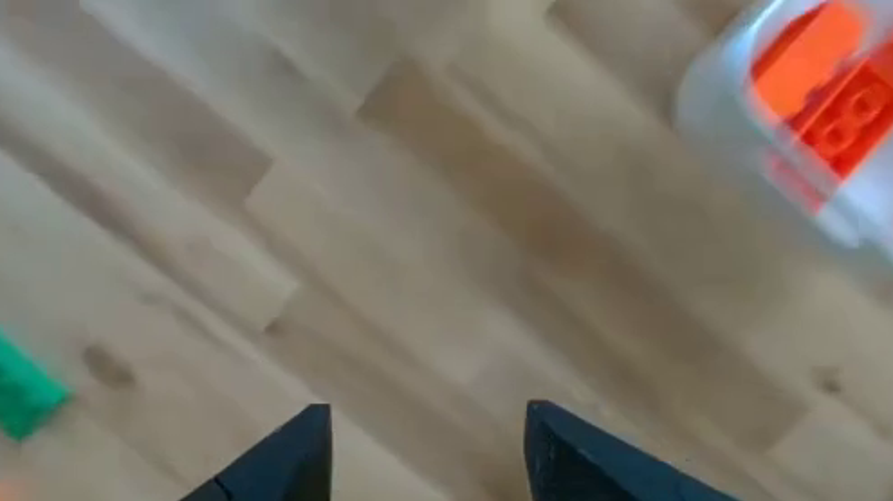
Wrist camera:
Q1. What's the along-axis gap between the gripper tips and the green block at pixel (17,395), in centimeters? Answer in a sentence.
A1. The axial distance from the jaws to the green block at pixel (17,395) is 18.7cm.

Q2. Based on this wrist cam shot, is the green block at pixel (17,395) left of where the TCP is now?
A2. yes

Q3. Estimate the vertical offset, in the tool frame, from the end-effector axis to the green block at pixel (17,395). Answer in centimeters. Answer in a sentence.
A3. The TCP, moving up or down in gripper coordinates to center on the green block at pixel (17,395), needs to go 9.2cm down.

